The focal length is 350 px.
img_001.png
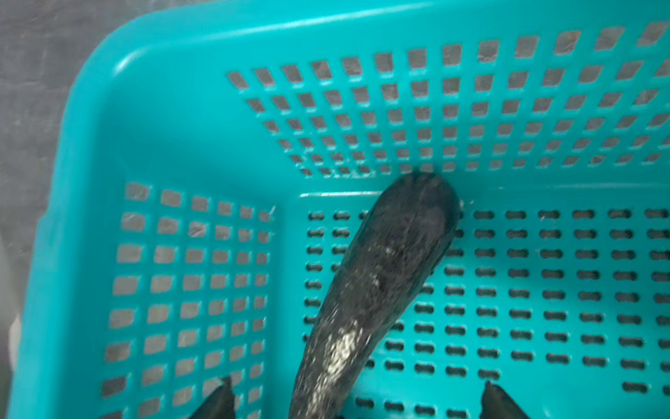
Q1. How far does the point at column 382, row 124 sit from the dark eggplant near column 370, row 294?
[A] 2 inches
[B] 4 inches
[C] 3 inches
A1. C

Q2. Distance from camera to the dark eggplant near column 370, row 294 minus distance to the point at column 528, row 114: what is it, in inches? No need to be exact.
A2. 1 inch

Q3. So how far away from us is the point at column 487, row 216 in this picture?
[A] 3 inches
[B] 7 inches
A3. B

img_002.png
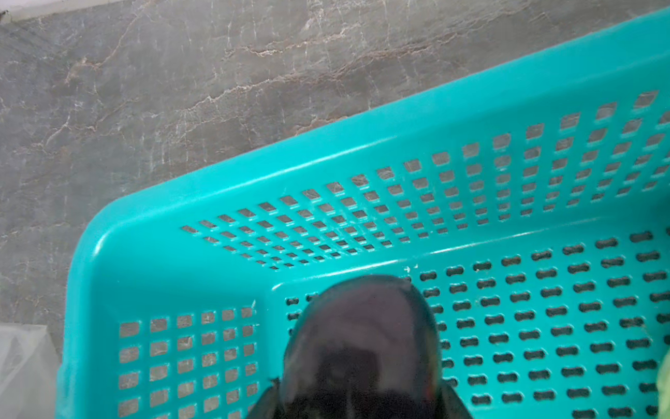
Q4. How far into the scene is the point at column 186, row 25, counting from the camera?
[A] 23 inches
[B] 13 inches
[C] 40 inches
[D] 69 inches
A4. B

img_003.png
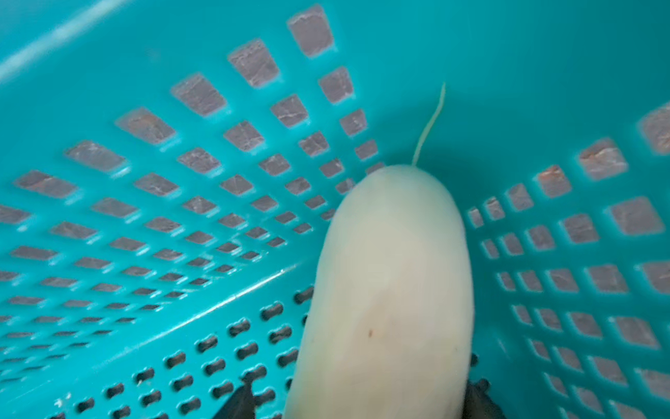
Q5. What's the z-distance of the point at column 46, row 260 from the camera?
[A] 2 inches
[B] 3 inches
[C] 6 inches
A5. B

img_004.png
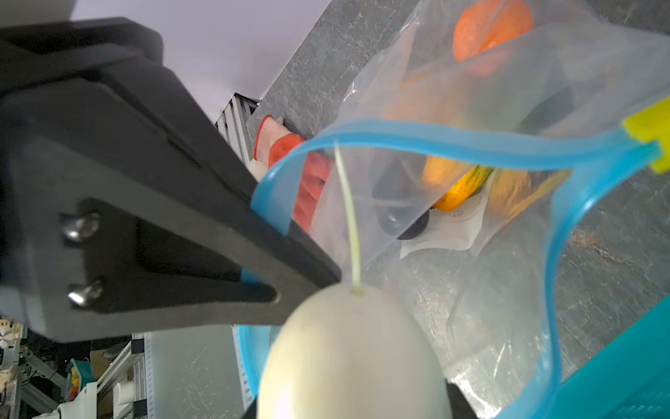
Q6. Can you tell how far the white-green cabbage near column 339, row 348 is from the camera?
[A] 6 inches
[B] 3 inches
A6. B

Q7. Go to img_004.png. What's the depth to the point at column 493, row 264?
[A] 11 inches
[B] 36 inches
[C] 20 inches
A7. A

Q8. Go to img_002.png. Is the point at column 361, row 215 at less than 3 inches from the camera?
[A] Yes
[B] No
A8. B

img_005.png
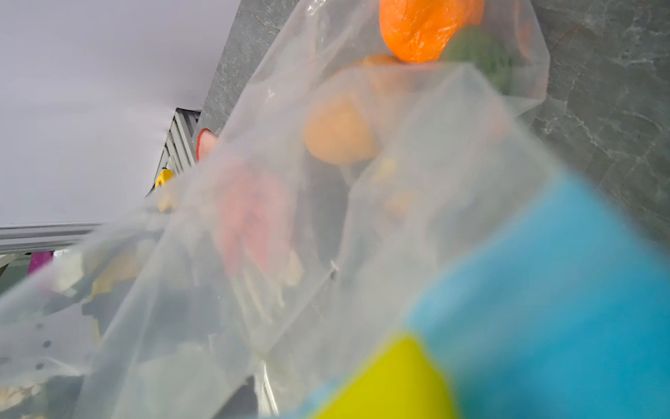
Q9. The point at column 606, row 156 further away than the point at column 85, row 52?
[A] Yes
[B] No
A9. B

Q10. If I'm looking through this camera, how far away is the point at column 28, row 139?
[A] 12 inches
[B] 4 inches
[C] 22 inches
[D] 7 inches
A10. C

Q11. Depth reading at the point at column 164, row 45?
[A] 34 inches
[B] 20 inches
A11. B

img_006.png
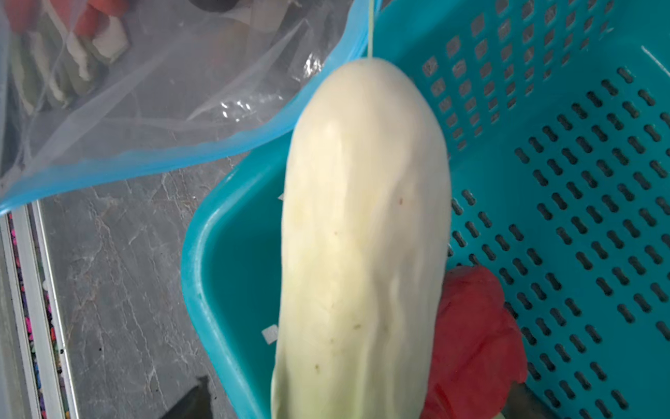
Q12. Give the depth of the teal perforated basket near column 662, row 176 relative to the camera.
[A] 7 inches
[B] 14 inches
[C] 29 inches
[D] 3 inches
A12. A

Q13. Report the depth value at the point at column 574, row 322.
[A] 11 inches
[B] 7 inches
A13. B

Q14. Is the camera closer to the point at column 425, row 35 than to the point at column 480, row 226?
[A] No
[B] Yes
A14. B

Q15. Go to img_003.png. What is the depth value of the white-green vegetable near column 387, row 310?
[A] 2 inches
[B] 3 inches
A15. B

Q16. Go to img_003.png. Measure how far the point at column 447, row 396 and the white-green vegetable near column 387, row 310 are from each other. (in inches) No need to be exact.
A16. 1 inch

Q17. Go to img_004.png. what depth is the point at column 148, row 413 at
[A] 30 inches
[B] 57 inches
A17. A

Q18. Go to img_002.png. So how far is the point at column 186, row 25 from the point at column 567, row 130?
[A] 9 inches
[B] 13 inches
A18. B

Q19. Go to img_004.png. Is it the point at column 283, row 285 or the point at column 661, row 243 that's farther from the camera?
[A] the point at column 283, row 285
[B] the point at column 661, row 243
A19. B

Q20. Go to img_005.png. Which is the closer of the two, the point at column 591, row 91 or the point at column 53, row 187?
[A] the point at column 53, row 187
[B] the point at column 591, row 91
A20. B

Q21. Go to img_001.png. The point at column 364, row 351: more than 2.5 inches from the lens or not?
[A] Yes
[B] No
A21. A

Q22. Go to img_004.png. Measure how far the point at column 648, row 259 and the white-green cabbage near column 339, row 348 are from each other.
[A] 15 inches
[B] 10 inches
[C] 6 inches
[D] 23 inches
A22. B

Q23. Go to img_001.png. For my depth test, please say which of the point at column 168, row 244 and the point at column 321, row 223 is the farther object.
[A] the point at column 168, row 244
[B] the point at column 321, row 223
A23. B

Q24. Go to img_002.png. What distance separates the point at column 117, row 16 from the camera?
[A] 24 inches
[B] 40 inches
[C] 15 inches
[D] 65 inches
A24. C

